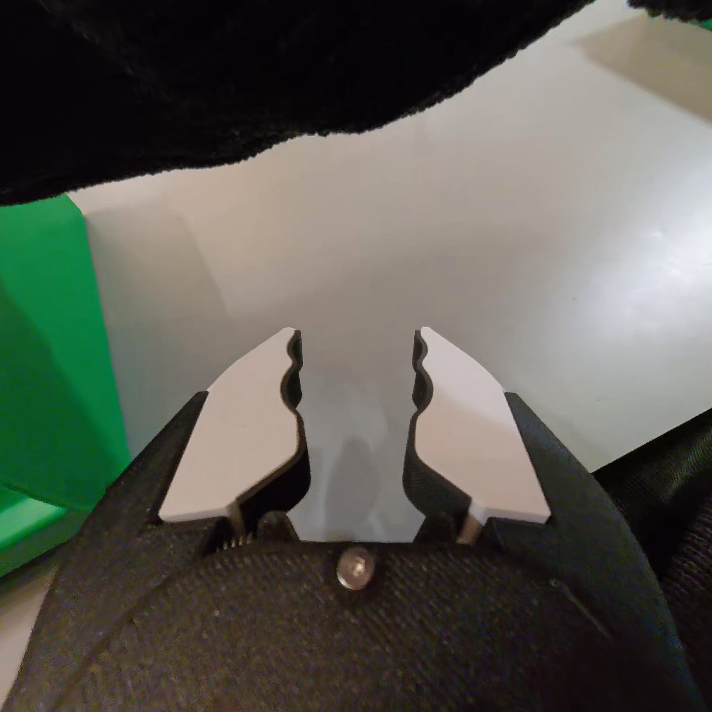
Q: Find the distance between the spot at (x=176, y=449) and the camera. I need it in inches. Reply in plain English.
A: The camera's distance to the spot at (x=176, y=449) comes out to 3.0 inches.
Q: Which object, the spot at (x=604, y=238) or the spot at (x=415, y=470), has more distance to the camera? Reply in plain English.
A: As for the spot at (x=604, y=238) and the spot at (x=415, y=470), the farther away is the spot at (x=604, y=238).
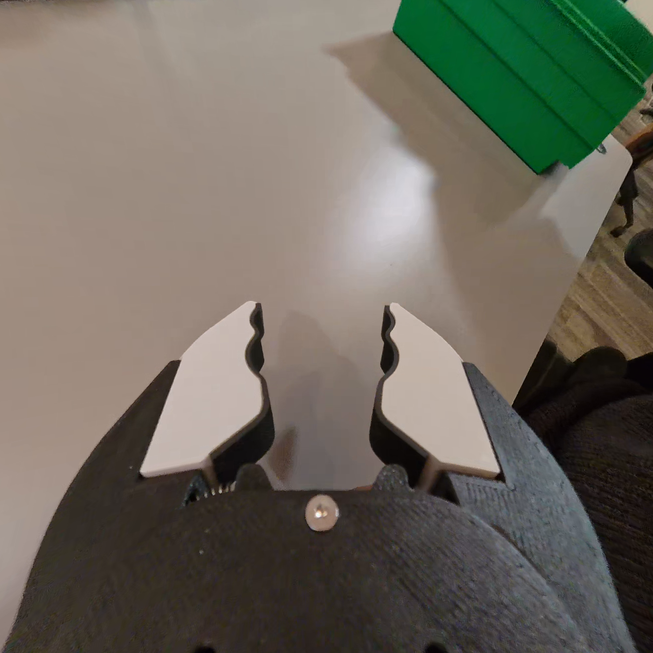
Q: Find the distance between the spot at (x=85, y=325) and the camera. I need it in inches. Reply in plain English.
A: The camera's distance to the spot at (x=85, y=325) comes out to 5.7 inches.
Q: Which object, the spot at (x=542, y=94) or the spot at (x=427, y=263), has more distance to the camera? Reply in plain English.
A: As for the spot at (x=542, y=94) and the spot at (x=427, y=263), the farther away is the spot at (x=542, y=94).
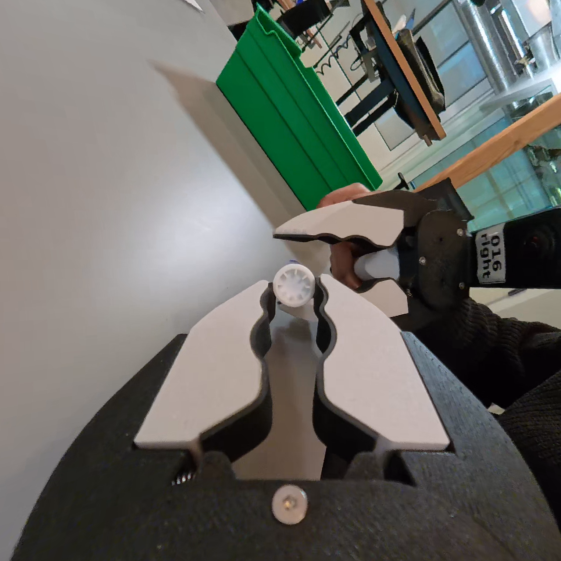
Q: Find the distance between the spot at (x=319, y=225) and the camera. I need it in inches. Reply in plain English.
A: The camera's distance to the spot at (x=319, y=225) comes out to 7.4 inches.
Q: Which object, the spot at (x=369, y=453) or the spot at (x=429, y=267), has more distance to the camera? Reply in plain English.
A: As for the spot at (x=369, y=453) and the spot at (x=429, y=267), the farther away is the spot at (x=429, y=267).
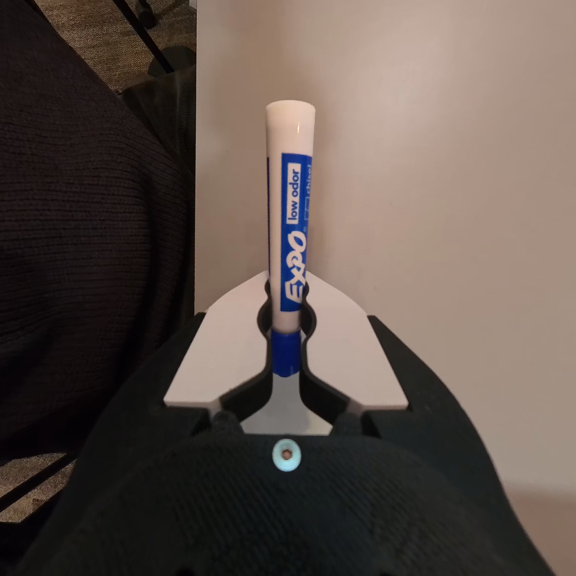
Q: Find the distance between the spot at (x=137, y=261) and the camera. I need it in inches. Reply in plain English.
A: The camera's distance to the spot at (x=137, y=261) comes out to 7.9 inches.
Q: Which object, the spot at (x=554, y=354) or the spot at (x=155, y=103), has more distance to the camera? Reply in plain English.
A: As for the spot at (x=554, y=354) and the spot at (x=155, y=103), the farther away is the spot at (x=155, y=103).
